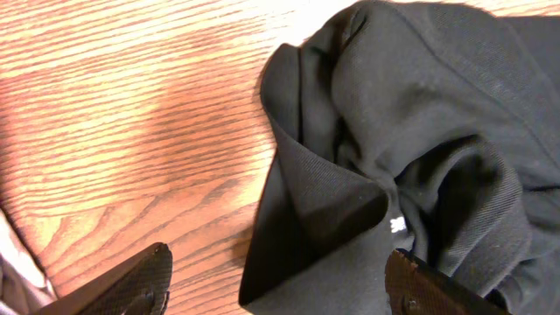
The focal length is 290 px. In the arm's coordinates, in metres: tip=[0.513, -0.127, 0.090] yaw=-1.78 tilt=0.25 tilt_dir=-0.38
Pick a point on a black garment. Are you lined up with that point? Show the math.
Black garment: pixel (411, 101)
Spot straight below the gripper: (274, 180)
Error right in the image ≈ 0.076 m
Error up in the image ≈ 0.051 m
Image right, in the arm's axes = (cos(yaw), sin(yaw)) = (cos(-1.78), sin(-1.78)) = (-0.208, -0.978)
Image up, in the arm's axes = (-sin(yaw), cos(yaw)) = (0.978, -0.208)
Move = error right × image right + error up × image up = 0.076 × (-0.208, -0.978) + 0.051 × (0.978, -0.208) = (0.034, -0.085) m
Goal = tip + move = (0.513, -0.127) + (0.034, -0.085) = (0.547, -0.212) m
Distance to move = √(0.034² + (-0.085)²) = 0.092 m
Lined up (within 0.02 m)? 0.092 ≥ 0.02, so no
